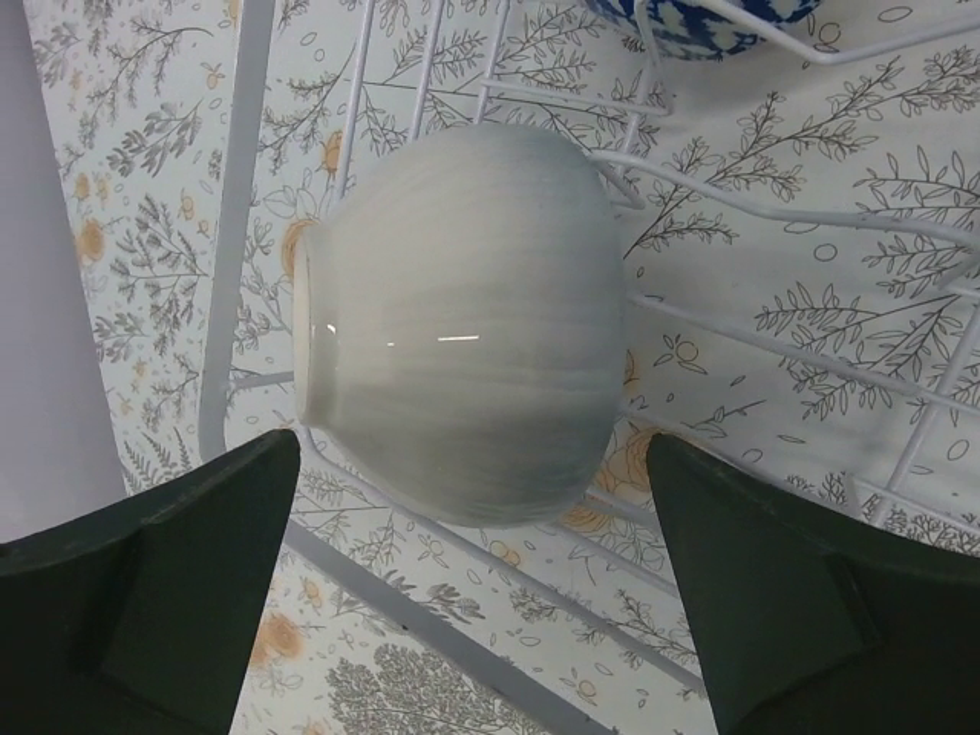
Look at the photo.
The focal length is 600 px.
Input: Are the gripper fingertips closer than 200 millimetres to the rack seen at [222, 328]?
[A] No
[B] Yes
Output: B
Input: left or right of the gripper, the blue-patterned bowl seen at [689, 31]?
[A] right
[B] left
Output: A
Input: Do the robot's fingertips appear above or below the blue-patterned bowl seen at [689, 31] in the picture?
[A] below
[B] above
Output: A
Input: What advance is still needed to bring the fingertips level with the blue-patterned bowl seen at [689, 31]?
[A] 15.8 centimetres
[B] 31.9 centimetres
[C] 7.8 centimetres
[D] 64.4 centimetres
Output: C
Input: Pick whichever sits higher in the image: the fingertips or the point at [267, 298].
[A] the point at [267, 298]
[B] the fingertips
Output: A
